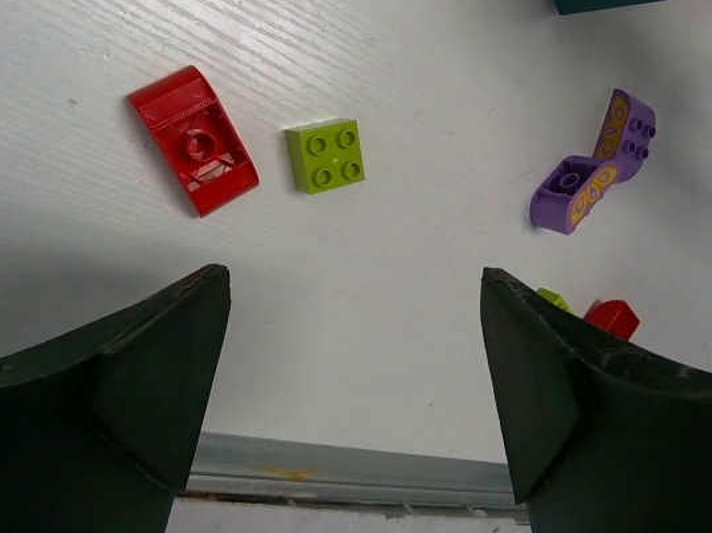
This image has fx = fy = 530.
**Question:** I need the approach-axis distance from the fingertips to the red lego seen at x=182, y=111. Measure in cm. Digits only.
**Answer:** 9.4

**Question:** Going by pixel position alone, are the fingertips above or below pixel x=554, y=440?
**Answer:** above

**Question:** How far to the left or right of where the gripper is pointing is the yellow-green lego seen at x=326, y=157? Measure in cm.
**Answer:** 1.8 to the left

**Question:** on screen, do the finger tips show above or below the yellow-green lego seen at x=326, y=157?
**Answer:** below

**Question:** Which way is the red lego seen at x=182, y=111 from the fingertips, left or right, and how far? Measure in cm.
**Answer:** 7.6 to the left

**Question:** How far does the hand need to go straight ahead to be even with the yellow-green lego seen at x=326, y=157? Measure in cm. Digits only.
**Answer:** 10.5

